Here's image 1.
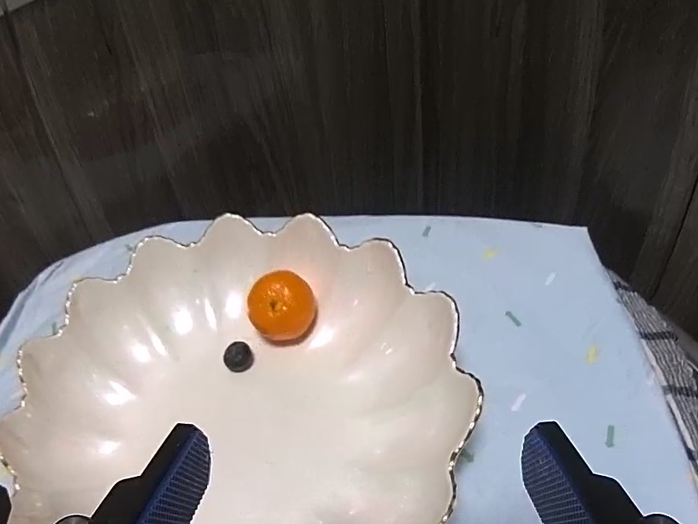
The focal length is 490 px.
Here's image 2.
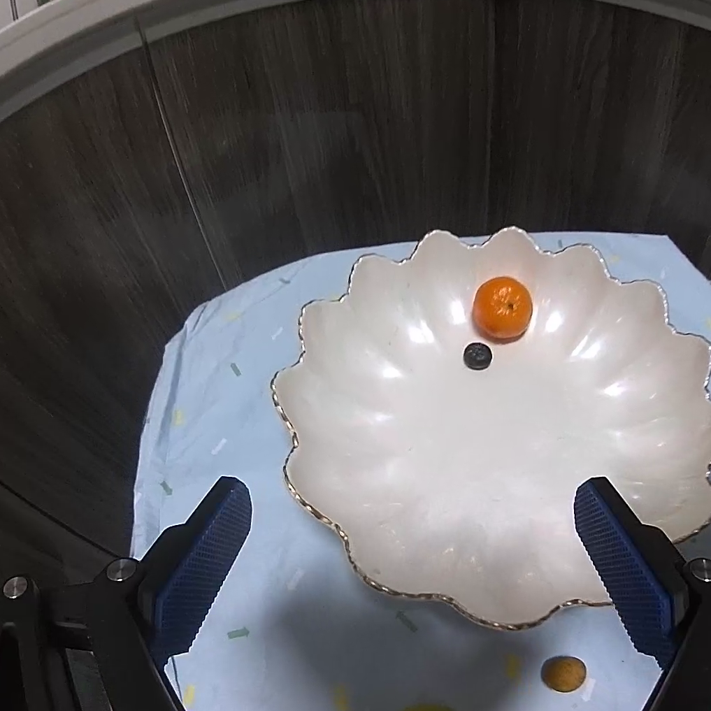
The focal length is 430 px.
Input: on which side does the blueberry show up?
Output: right
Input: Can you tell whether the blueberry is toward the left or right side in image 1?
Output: left
